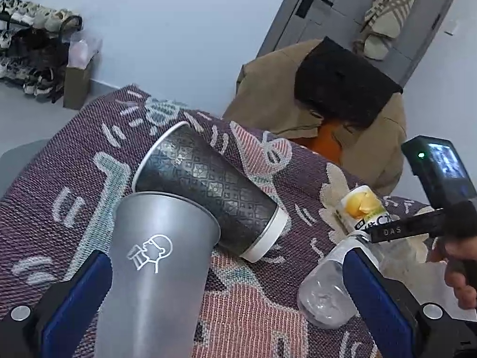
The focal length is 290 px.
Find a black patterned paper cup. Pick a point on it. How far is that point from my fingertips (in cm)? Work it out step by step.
Where the fingertips would meet: at (225, 246), depth ≈ 13.1 cm
Black patterned paper cup: at (207, 189), depth ≈ 24.7 cm
Ahead = object depth − fingertip depth = 24.7 − 13.1 = 11.6 cm
Right of the fingertips ≈ -1.5 cm
Down from the fingertips ≈ -1.9 cm
Distance = √(ahead² + right² + down²) = √(11.6² + (-1.5)² + (-1.9)²) = 11.8 cm
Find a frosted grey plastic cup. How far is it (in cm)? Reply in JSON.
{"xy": [151, 308], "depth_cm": 15.6}
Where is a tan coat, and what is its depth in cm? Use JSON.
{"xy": [275, 91], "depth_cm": 90.5}
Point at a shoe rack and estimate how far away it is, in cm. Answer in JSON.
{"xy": [32, 48], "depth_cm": 128.7}
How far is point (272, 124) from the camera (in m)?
0.950
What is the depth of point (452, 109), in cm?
108.6
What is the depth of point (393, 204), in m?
0.432
